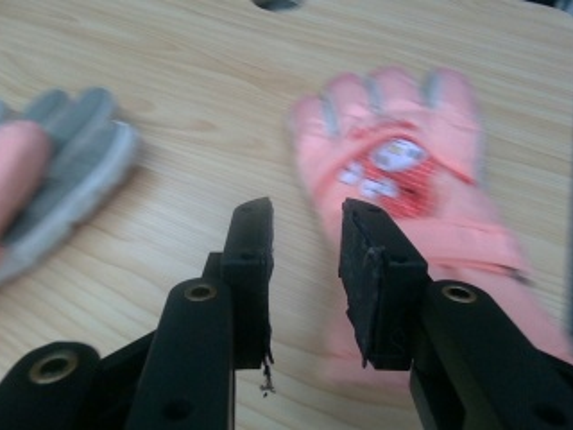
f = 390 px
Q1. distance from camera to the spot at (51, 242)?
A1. 195 millimeters

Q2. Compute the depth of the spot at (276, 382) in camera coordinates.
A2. 180 millimeters

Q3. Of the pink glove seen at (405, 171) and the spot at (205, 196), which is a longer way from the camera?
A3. the spot at (205, 196)

